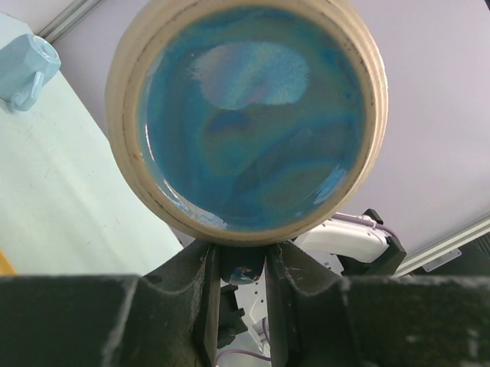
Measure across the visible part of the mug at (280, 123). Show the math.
Physical size ≈ 8.3 cm
Opposite edges: (106, 123), (385, 123)
Apparent size = 385 − 106 = 279 px
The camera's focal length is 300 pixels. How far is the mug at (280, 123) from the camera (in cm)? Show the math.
Distance from the camera = focal length × physical size ÷ apparent size = 300 × 8.3 ÷ 279 = 8.9 cm
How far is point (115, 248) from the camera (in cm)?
55.8
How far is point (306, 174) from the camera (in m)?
0.098
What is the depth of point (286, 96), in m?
0.093
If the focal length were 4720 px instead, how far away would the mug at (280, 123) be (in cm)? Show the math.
Distance from the camera = focal length × physical size ÷ apparent size = 4720 × 8.3 ÷ 279 = 140.4 cm
